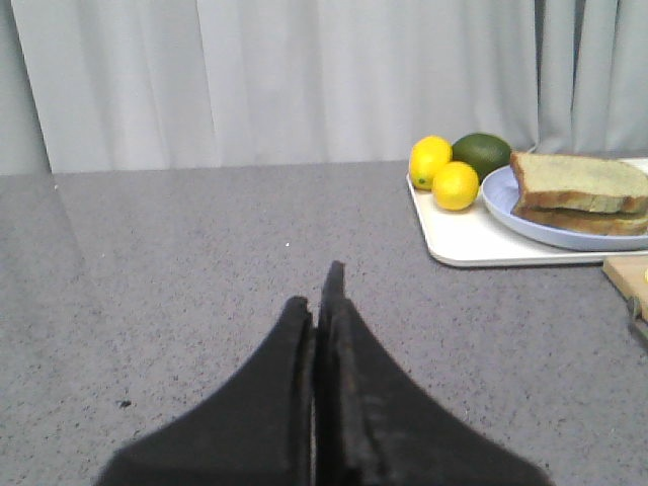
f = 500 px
- Judge whether the spot at pixel column 541, row 341 lies more than 12 inches away from the camera.
- Yep
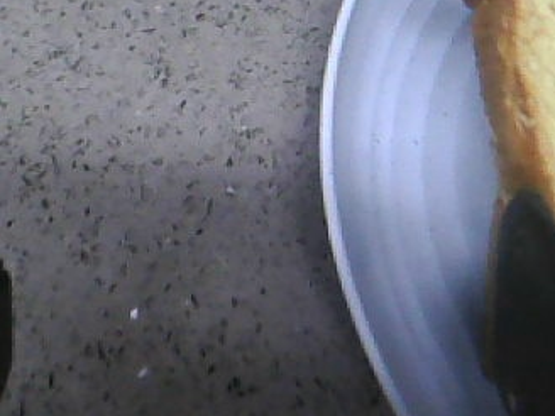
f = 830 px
- Judge whether the spot at pixel column 274, row 63 lies more than 6 inches away from the camera.
- Yep
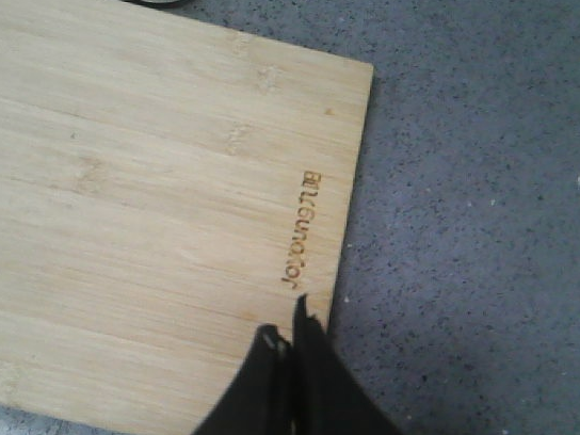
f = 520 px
- Judge whether the spot at pixel column 152, row 168 lies more than 25 inches away from the camera.
- Nope
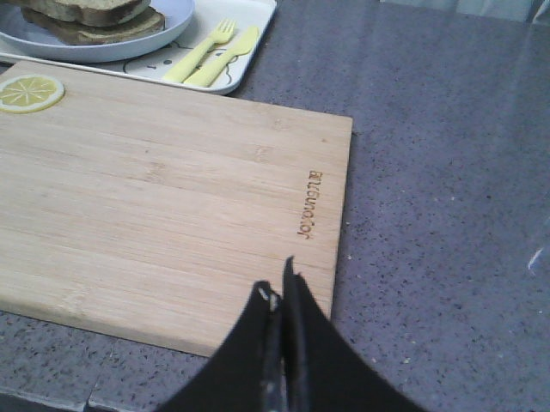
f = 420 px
- Judge whether the spot at pixel column 503, row 144 lies more than 10 inches away from the camera.
- Yep
